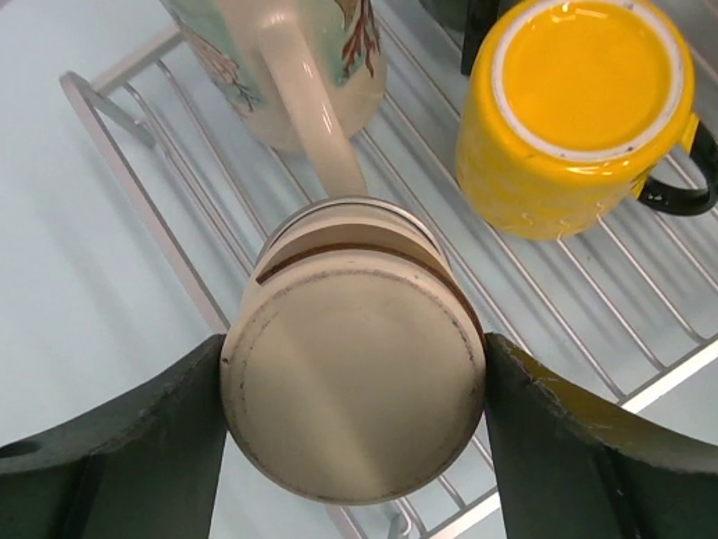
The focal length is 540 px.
Q: Looking at this photo, is the steel cup seen at (354,389) or point (161,11) farther from where the picture was taken?
1. point (161,11)
2. the steel cup seen at (354,389)
A: 1.
Q: Compute the depth of point (568,200) in camera coordinates.
1. 0.078 meters
2. 0.221 meters
3. 0.371 meters
4. 0.131 meters
A: 2.
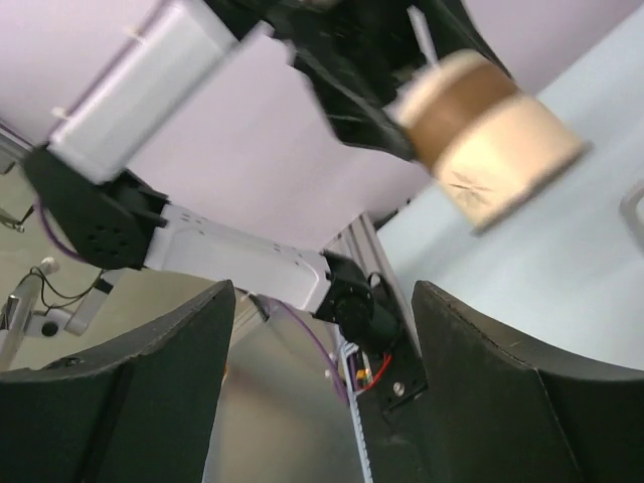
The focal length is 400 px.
Q: Looking at this photo, is the held cup seen at (483,131) or point (165,410) farther from where the picture was taken?
1. the held cup seen at (483,131)
2. point (165,410)
A: 1.
Q: Compute the depth of point (164,158) in camera coordinates.
1. 2.222 meters
2. 0.685 meters
3. 1.233 meters
A: 2.
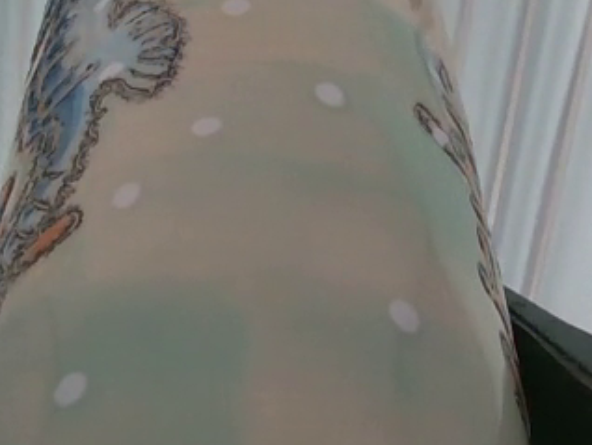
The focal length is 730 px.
Q: Looking at this photo, is point (462,267) or point (306,382) farther from where the picture was taken?
1. point (462,267)
2. point (306,382)
A: 1.
Q: Compute the depth of the cream cup seen at (239,118) in camera coordinates.
1. 0.131 meters
2. 0.086 meters
3. 0.198 meters
A: 2.
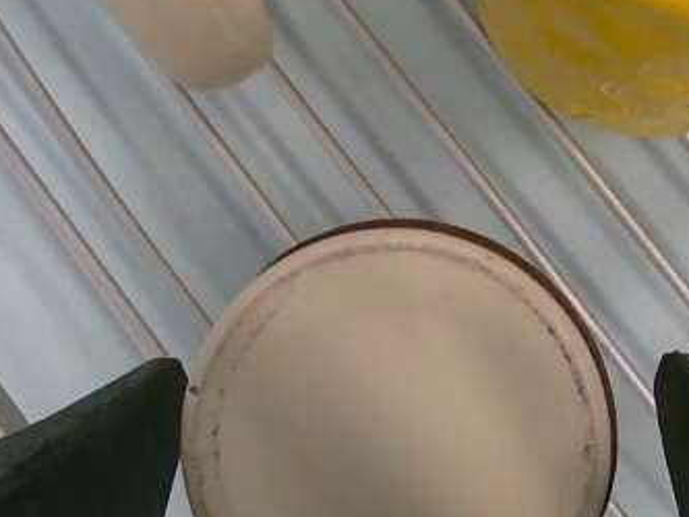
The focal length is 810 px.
Q: Compute the depth of point (617,166) in camera coordinates.
1. 0.232 meters
2. 0.150 meters
A: 1.
